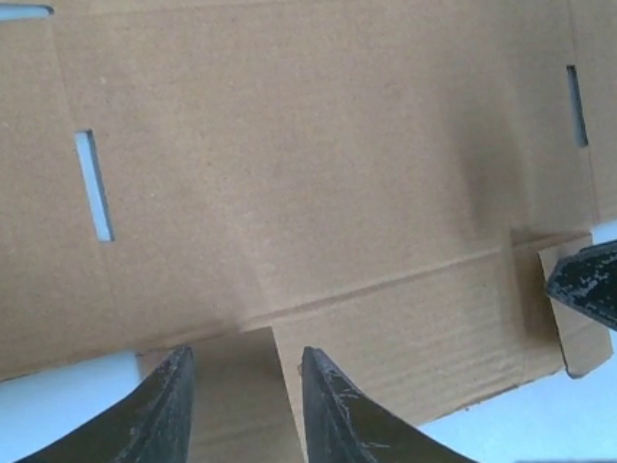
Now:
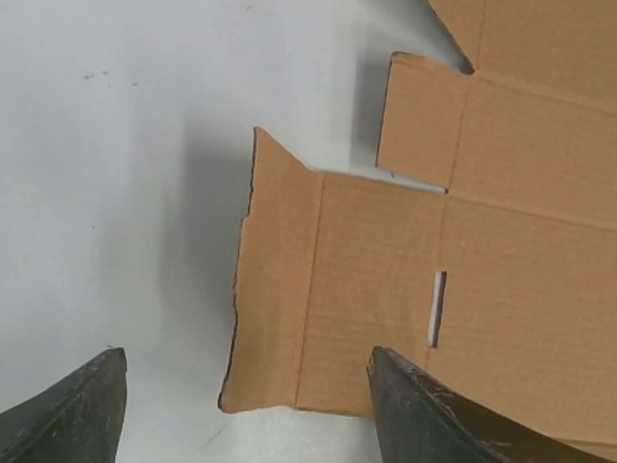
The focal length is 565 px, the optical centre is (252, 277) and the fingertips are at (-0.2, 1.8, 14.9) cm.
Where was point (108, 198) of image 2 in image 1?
out of view
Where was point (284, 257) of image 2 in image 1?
out of view
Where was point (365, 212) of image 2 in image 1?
out of view
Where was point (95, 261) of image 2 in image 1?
out of view
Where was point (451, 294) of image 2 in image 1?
[111, 160]
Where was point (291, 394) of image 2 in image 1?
out of view
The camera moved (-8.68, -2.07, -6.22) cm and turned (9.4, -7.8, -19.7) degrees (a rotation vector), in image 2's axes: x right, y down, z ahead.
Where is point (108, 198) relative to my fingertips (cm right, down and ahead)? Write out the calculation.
Match in image 1: out of view, so can't triangulate
Estimated depth ≈ 19.7 cm
Right of the camera = (x − centre x) × depth / focal length = (108 − 252) × 19.7 / 565 = -5.0 cm
Down from the camera = (y − centre y) × depth / focal length = (198 − 277) × 19.7 / 565 = -2.8 cm
Offset = (right, down, depth) − fingertips = (-5.0, -2.8, 19.7) − (-0.2, 1.8, 14.9) = (-4.8, -4.6, 4.8) cm
If I closed now, would that point be between the fingertips? no
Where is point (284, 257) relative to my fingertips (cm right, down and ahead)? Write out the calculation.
Match in image 1: out of view, so can't triangulate
Estimated depth ≈ 20.1 cm
Right of the camera = (x − centre x) × depth / focal length = (284 − 252) × 20.1 / 565 = 1.1 cm
Down from the camera = (y − centre y) × depth / focal length = (257 − 277) × 20.1 / 565 = -0.7 cm
Offset = (right, down, depth) − fingertips = (1.1, -0.7, 20.1) − (-0.2, 1.8, 14.9) = (1.3, -2.5, 5.2) cm
If I closed now, would that point be between the fingertips? no
